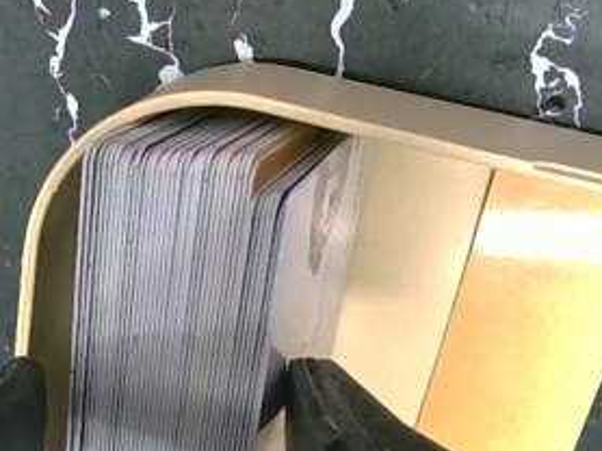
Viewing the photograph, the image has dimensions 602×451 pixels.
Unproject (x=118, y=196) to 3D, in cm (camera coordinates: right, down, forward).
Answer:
(-2.8, -0.4, 12.8)

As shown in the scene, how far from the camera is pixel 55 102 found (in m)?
0.189

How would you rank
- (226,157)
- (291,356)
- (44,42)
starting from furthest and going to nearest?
(44,42) > (291,356) > (226,157)

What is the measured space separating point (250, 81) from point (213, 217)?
0.128ft

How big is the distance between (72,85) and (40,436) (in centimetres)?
8.5

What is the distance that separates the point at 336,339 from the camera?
0.196 m

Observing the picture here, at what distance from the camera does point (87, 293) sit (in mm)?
132

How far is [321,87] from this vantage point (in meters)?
0.164

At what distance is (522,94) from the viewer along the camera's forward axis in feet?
0.584

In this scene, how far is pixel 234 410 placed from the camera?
13.7 cm

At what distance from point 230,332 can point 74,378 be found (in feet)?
0.092

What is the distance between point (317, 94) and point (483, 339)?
71 mm

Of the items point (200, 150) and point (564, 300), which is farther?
point (564, 300)

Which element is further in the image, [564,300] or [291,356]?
[564,300]

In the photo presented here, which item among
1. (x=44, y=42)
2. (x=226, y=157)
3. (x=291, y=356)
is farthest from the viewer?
(x=44, y=42)

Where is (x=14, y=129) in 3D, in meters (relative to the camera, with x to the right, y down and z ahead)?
(-0.066, -0.022, 0.192)

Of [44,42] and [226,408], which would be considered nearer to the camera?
[226,408]

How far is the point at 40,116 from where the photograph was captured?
19.0 cm

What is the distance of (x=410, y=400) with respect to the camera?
0.199m

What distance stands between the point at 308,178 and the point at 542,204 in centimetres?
6.5

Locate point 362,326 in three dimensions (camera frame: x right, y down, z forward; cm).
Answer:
(1.4, 2.3, 19.5)

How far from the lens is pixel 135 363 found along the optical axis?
0.447 feet

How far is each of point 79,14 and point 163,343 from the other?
0.084 m
